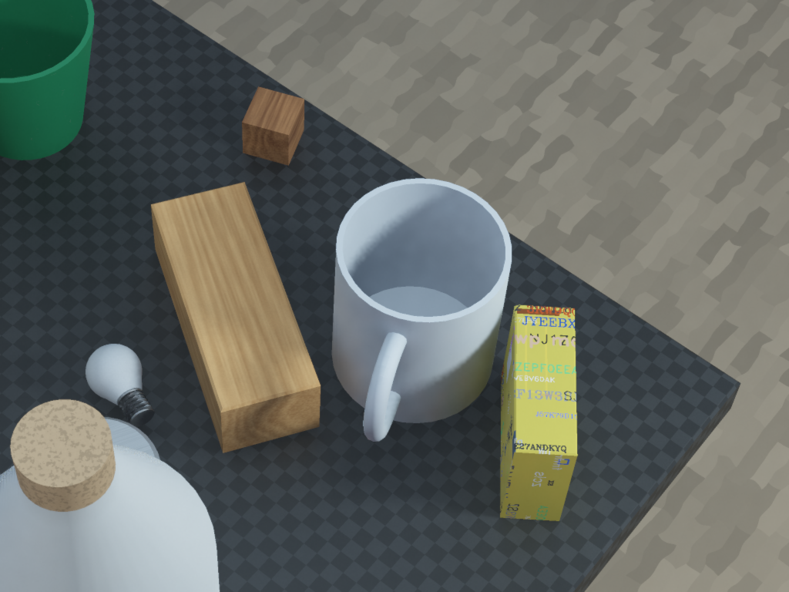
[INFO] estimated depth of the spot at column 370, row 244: 91.2 cm
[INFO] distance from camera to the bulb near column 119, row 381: 89.5 cm
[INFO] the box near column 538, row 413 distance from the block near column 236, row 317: 15.9 cm
